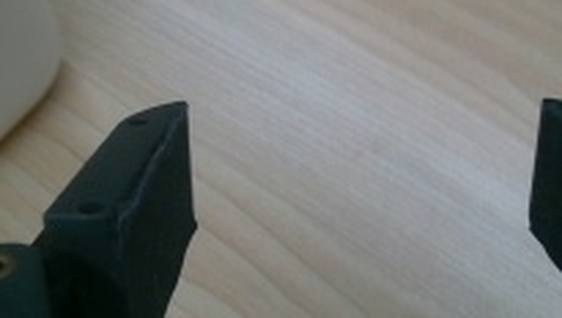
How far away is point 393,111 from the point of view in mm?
240

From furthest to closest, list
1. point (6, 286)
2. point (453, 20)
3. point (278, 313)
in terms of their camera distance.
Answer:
point (453, 20) → point (278, 313) → point (6, 286)

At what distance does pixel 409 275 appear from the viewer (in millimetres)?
212

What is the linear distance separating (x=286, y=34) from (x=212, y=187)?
0.251 ft

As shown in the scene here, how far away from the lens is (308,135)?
0.781 feet

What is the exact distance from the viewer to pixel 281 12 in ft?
0.868

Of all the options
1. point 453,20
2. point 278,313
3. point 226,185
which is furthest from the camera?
point 453,20

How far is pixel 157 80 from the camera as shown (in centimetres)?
25.4

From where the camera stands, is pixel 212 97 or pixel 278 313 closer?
pixel 278 313

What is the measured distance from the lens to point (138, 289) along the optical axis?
7.6cm

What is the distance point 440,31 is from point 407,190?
0.077 m

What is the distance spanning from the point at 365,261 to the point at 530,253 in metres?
0.059

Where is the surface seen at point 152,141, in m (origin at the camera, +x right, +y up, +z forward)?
(-0.019, 0.003, 0.088)

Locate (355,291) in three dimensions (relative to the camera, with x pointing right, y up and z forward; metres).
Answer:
(0.026, -0.046, 0.211)

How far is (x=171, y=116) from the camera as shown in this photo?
95mm

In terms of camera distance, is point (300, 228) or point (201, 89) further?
point (201, 89)

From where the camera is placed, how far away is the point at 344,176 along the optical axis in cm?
23.0

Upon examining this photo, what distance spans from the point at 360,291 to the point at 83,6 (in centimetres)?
17.7

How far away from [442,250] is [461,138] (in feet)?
0.152

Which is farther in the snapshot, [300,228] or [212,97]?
[212,97]

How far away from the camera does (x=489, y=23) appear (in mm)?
255

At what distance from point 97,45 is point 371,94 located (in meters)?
0.122

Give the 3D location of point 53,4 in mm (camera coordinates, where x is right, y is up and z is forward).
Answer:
(-105, 72, 275)
